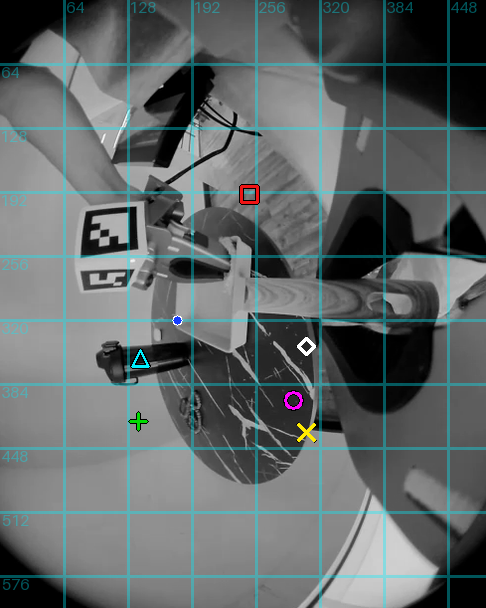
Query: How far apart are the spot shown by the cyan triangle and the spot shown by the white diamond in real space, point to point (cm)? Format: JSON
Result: {"estimate_cm": 34.7}
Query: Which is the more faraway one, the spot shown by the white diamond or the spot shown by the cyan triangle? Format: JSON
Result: {"estimate": "spot shown by the cyan triangle"}
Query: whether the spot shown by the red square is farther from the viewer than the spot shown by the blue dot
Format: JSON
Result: {"estimate": true}
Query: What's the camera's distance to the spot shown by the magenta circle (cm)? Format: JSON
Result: {"estimate_cm": 17.0}
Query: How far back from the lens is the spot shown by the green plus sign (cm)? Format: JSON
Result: {"estimate_cm": 68.3}
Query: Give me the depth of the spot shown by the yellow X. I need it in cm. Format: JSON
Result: {"estimate_cm": 15.1}
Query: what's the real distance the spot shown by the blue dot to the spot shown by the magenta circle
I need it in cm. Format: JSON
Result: {"estimate_cm": 27.7}
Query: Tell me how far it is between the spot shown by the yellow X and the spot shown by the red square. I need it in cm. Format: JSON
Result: {"estimate_cm": 144.9}
